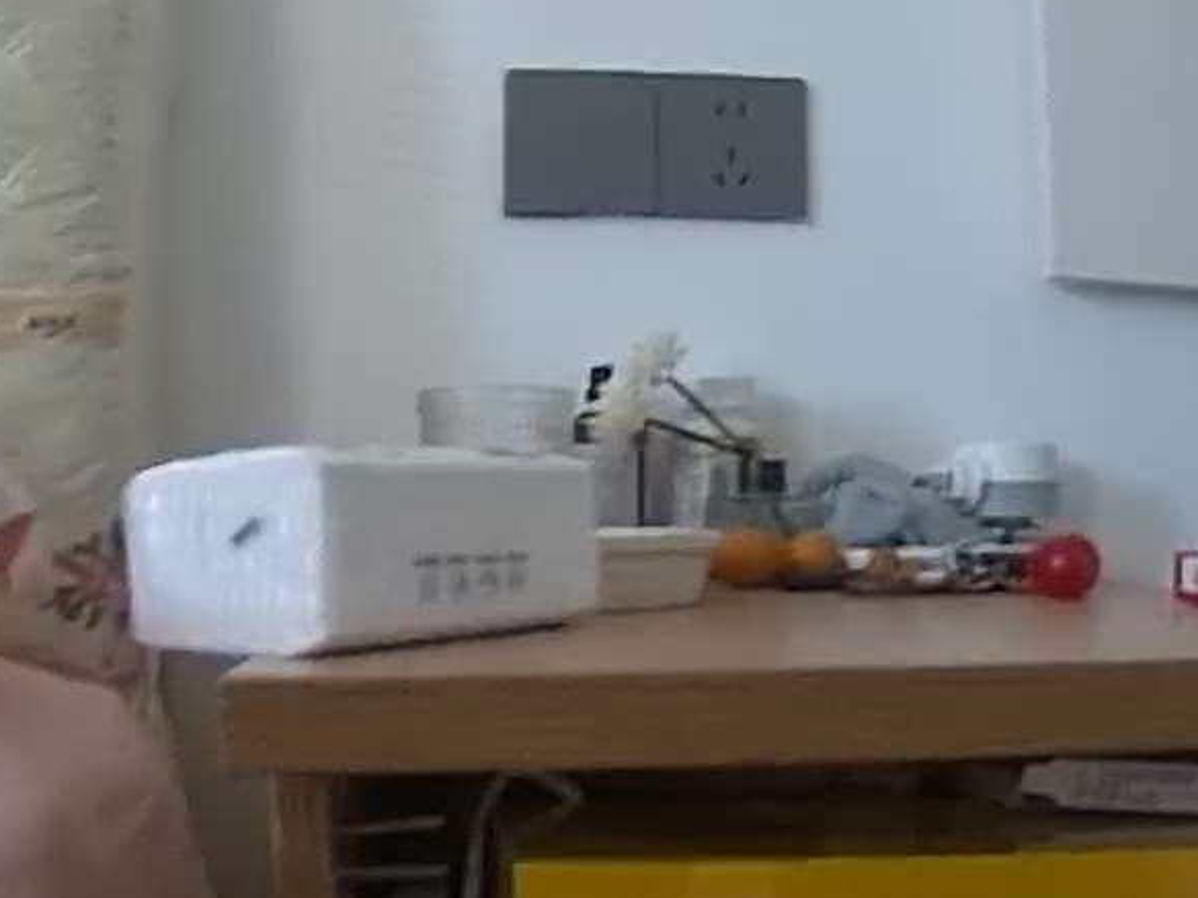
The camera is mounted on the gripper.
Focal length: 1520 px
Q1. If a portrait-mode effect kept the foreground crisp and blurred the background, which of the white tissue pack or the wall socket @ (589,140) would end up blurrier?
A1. the wall socket

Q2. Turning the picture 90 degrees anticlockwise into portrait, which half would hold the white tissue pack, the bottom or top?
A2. bottom

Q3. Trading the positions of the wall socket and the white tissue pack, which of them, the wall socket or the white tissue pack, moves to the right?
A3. the white tissue pack

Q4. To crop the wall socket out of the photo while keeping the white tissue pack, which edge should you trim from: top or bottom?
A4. top

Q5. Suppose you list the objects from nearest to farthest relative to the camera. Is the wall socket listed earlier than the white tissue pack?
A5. no

